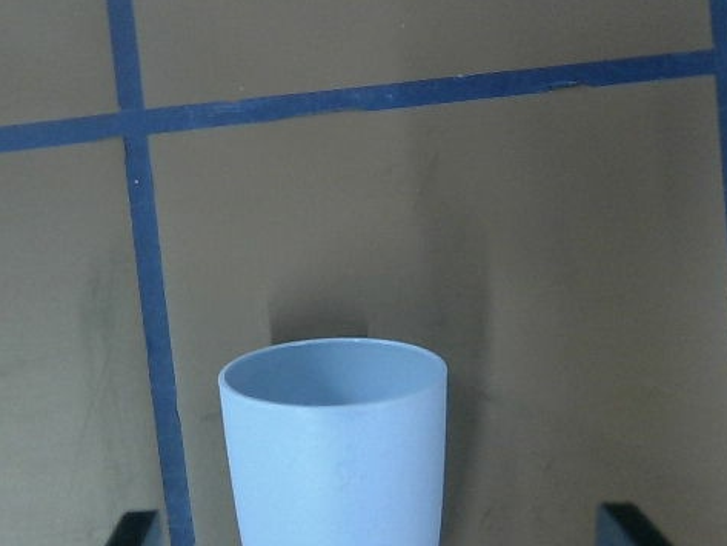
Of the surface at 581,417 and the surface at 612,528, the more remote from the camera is the surface at 581,417.
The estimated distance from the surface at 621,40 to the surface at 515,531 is 7.4 inches.
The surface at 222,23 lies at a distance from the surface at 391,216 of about 3.6 inches.
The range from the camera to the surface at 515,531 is 11.0 inches.
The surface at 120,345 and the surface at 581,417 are 6.9 inches apart.
